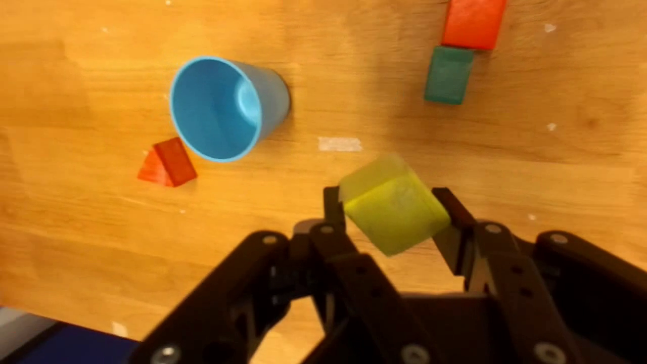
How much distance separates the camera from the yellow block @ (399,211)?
5.7 inches
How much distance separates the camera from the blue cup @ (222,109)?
13.1 inches
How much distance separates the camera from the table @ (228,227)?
16.5 inches
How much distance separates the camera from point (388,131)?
13.0 inches
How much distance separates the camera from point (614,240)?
11.9 inches
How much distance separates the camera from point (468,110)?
12.0 inches
